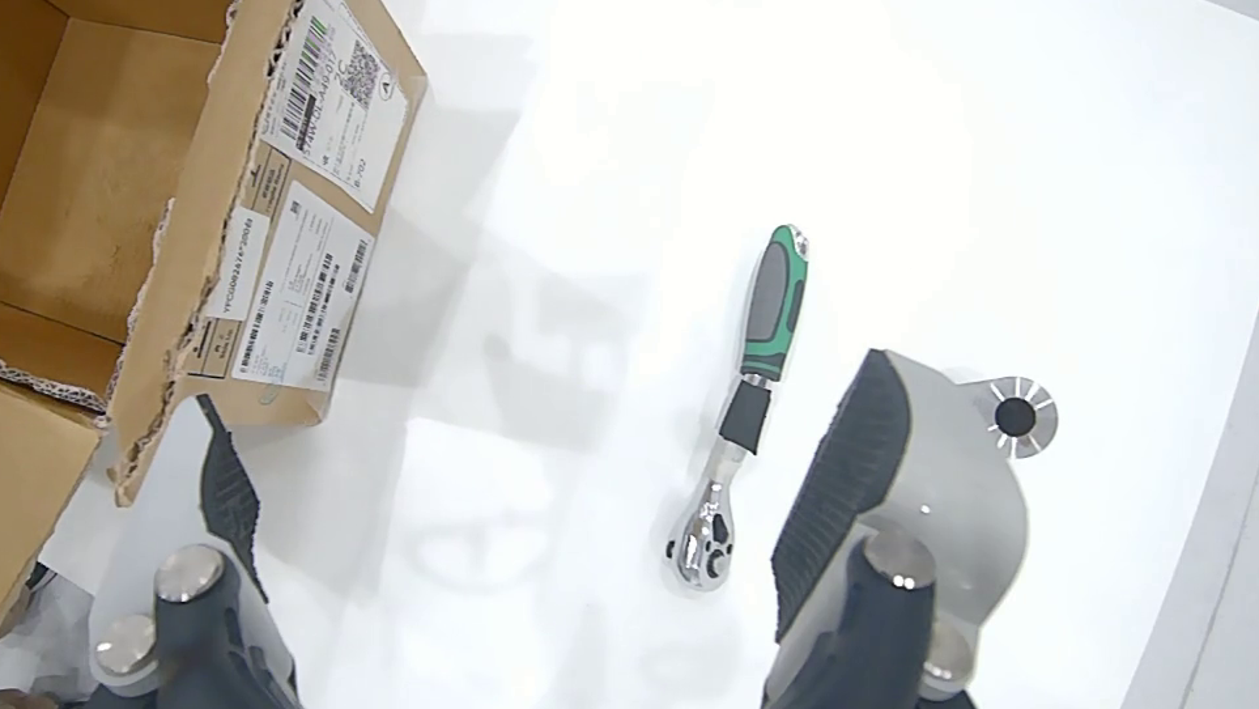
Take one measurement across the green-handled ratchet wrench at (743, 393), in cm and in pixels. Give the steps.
Real span ≈ 20.3 cm
Opposite edges: (689, 588), (790, 225)
Span in pixels = √((790 - 689)² + (588 - 225)²) = 377 px
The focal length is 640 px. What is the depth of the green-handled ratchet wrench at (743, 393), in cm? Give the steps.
Distance from the camera = focal length · real span / span in pixels = 640 · 20.3 / 377 = 34.5 cm
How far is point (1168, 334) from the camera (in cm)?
32.8
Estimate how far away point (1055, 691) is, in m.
0.31
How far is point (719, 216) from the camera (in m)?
0.37
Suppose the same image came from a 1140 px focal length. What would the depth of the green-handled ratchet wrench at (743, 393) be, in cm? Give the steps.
Distance from the camera = focal length · real span / span in pixels = 1140 · 20.3 / 377 = 61.4 cm
